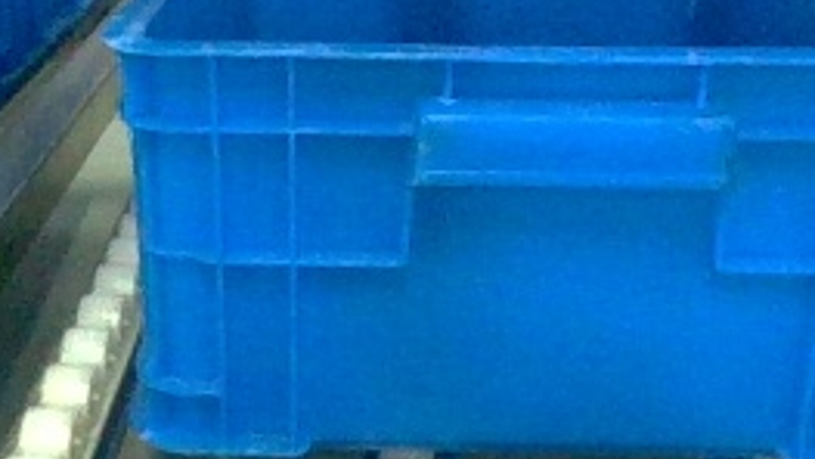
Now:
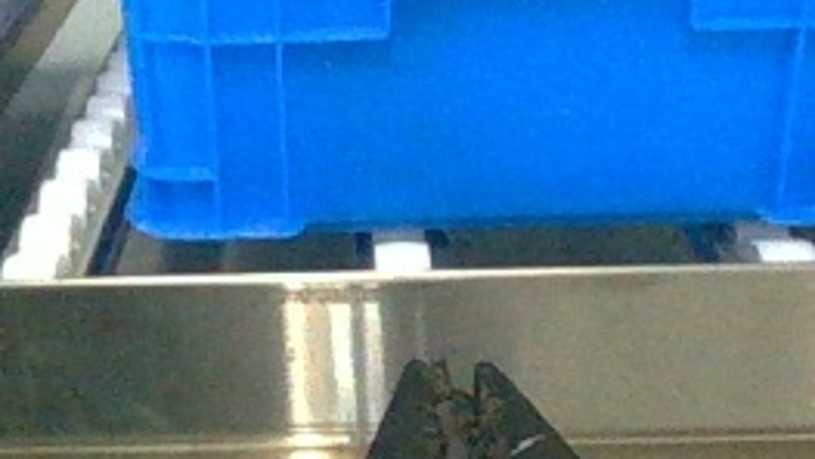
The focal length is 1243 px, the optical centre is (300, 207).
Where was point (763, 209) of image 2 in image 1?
[785, 449]
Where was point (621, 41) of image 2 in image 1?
[642, 279]
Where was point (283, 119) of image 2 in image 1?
[294, 339]
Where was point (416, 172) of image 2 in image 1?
[428, 395]
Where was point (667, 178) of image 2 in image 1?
[686, 412]
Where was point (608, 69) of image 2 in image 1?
[629, 305]
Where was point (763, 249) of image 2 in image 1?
out of view
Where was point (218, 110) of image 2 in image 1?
[227, 326]
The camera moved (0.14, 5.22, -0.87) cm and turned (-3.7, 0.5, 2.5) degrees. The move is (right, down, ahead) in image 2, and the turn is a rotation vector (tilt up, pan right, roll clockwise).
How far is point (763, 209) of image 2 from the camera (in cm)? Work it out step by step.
Same point in image 1: (785, 449)
Lens distortion: small
With the camera's turn undone = (785, 449) rotated by (3.7, -0.5, -2.5) degrees = (776, 345)
Shift in y = 345 - 209 = 136 px
Pixels from centre = 345 - 207 = 138 px
Depth = (focal length * move down - pixels from centre * move ahead) / shift = (1243 * 5.22 - 138 * (-0.87)) / 136 = (6488.46 - (-120.06)) / 136 = 6608.52 / 136 = 48.6 cm
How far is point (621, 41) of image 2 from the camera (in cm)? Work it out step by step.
Same point in image 1: (642, 279)
Lens distortion: small
With the camera's turn undone = (642, 279) rotated by (3.7, -0.5, -2.5) degrees = (631, 184)
Shift in y = 184 - 41 = 143 px
Pixels from centre = 184 - 207 = -23 px
Depth = (focal length * move down - pixels from centre * move ahead) / shift = (1243 * 5.22 - (-23) * (-0.87)) / 143 = (6488.46 - 20.01) / 143 = 6468.45 / 143 = 45.2 cm
